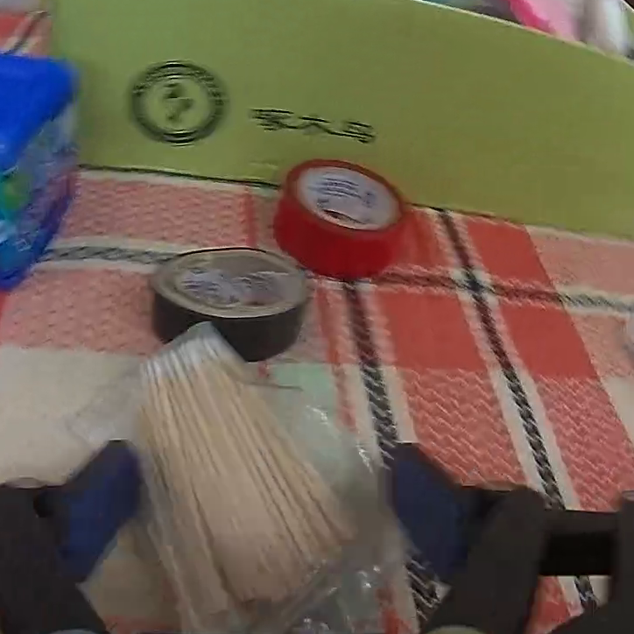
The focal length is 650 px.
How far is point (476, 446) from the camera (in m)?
0.18
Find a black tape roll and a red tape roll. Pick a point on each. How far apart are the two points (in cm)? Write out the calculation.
Black tape roll: pixel (254, 295), depth ~ 18.7 cm
Red tape roll: pixel (341, 221), depth ~ 21.7 cm
Difference in the image plane ~ 3.8 cm
Depth difference = 21.7 - 18.7 = 3.0 cm
Distance = sqrt(difference in the image plane**2 + depth difference**2) = sqrt(3.8**2 + 3.0**2) = 4.8 cm
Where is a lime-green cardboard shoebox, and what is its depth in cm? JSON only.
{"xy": [206, 70], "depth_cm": 21.5}
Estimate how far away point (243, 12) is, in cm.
19.9
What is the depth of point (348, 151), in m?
0.24
